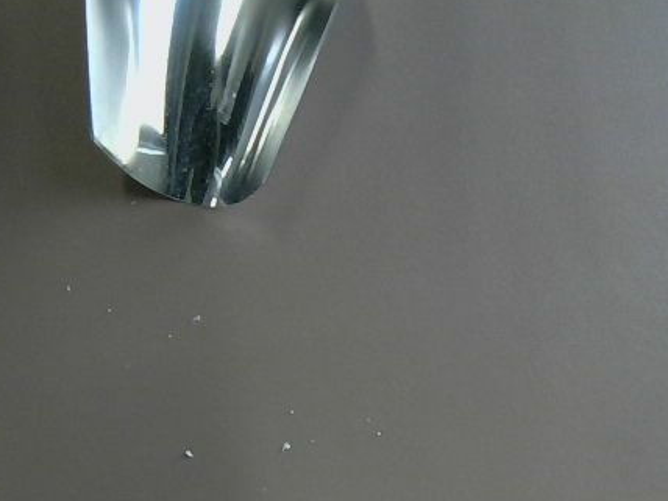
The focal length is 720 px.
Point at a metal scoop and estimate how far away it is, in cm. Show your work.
Location: (213, 64)
Edge pixels: (88, 74), (311, 74)
Size in pixels = 311 − 88 = 223 px
Actual size ≈ 8.3 cm
Depth = focal length × actual size ÷ size in pixels = 720 × 8.3 ÷ 223 = 26.8 cm
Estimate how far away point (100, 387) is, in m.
0.295
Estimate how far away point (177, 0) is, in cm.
27.1
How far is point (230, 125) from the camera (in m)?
0.282
